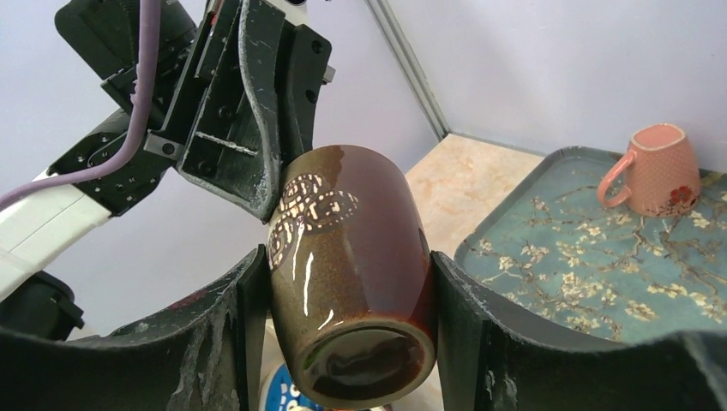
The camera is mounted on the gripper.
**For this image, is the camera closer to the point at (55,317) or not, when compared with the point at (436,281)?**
no

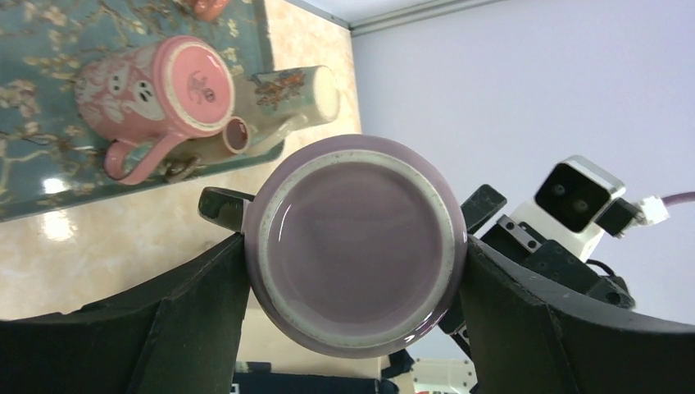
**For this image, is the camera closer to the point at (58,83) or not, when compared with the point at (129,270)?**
yes

